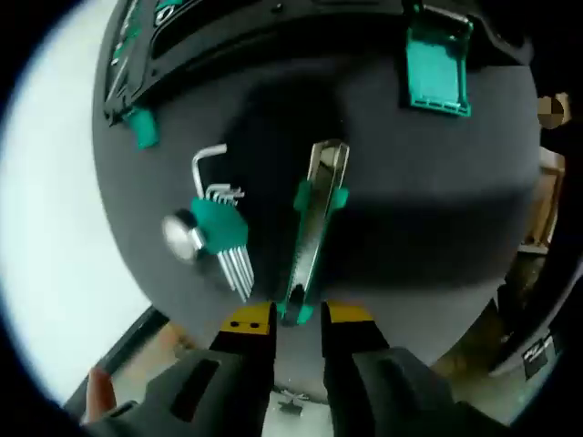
Is the point at (140, 156) nearer to the point the photo was taken from than the point at (322, 141)? (yes/no)
No
How far is the point at (148, 156) from where the picture was taken? Reply in plain English.
Depth: 15.9cm.
From the point at (425, 117), how far is the point at (202, 198)? Reply in plain English.
It's about 16.8cm.
From where this photo was taken, how far away is the point at (344, 283)? Reply in plain English.
That's 14.0cm.
